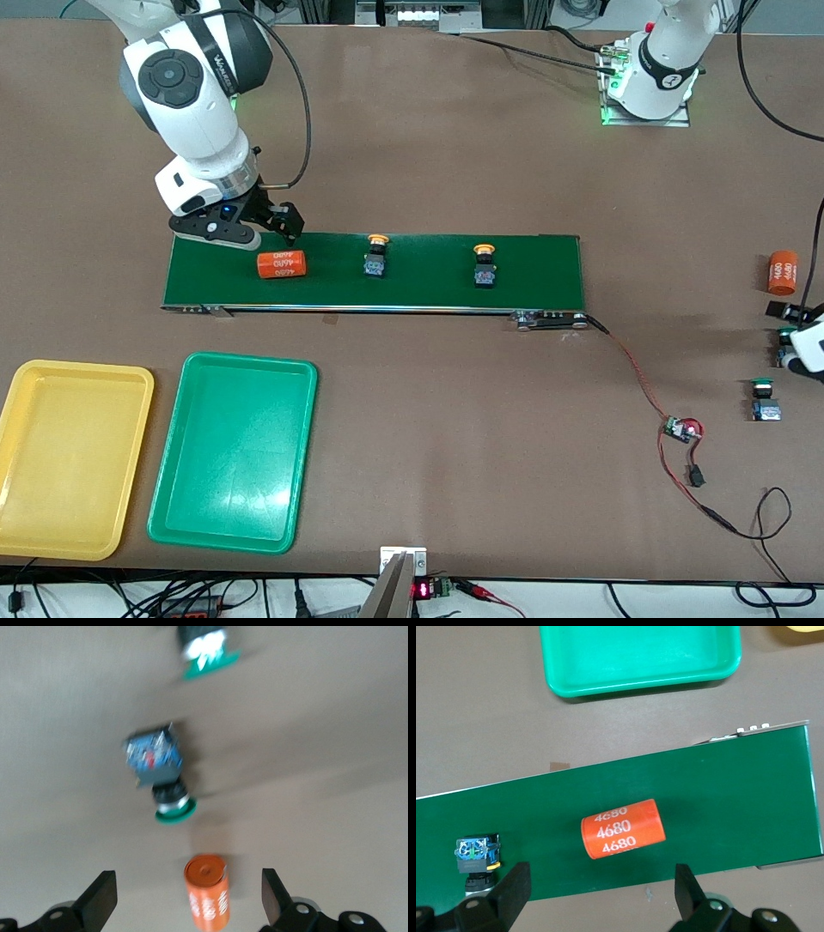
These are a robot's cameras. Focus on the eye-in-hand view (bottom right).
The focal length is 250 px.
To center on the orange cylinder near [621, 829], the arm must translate right.
